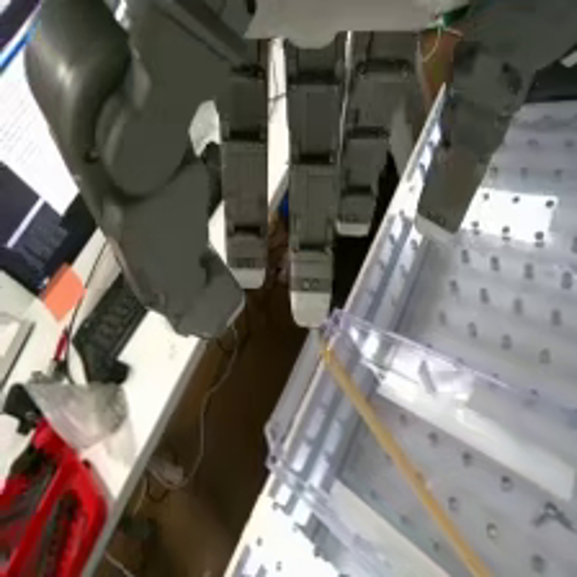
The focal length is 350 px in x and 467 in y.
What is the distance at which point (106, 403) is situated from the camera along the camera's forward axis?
589 mm

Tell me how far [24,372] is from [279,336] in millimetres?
862

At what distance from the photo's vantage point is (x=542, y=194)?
300mm

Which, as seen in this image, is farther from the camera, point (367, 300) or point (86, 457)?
point (86, 457)

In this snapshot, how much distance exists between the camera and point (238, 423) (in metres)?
1.401

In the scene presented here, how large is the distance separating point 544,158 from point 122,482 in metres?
0.604

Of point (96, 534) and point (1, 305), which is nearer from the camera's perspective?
point (96, 534)

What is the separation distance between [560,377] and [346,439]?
0.530 ft

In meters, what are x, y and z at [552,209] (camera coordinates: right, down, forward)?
(0.216, -0.048, 0.291)

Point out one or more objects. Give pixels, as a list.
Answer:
- clear container [454, 377]
- light wooden chopstick [400, 462]

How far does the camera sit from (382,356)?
0.941ft

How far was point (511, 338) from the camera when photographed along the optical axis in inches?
10.63

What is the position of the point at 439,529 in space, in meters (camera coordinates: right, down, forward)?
(0.100, 0.124, 0.239)

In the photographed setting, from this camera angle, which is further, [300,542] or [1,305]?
[1,305]

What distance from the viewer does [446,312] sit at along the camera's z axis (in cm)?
30.7

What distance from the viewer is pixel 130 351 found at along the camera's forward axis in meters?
0.658

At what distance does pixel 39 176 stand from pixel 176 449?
3.448ft

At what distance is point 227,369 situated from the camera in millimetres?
1540
